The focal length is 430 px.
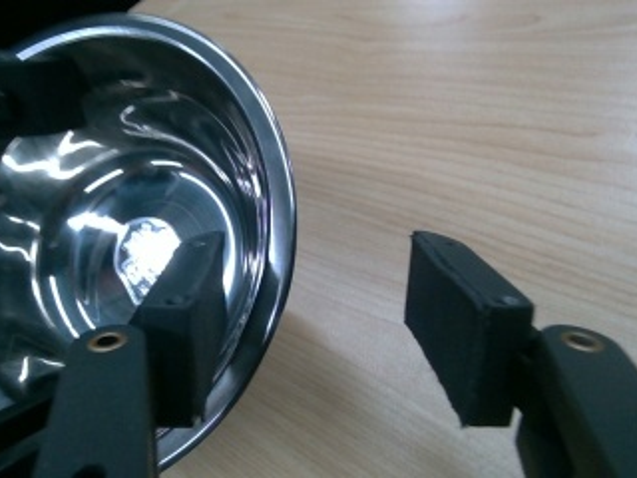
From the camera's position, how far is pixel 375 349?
0.16 m

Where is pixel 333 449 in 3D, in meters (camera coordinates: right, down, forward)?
(0.005, 0.069, 0.143)

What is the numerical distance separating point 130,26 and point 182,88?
21 mm

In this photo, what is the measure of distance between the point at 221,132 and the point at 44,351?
96 mm

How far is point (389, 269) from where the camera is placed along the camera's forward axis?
0.18 m

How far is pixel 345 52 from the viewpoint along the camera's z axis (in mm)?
291

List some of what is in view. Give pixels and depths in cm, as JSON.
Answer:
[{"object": "steel bowl", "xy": [60, 247], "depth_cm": 15.5}]

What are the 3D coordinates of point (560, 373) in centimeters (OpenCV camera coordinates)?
(3.4, 1.9, 6.4)

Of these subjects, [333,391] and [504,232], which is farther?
[504,232]

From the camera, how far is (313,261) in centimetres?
19.2

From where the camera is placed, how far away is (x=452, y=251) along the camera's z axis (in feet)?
0.30

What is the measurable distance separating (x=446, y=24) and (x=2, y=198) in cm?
26.6

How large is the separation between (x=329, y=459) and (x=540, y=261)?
0.10 meters

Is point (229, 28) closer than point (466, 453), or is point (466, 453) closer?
point (466, 453)

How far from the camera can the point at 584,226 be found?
6.73 inches

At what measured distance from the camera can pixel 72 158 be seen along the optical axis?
150 millimetres

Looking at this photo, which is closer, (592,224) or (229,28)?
(592,224)

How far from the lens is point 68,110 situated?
0.387 feet
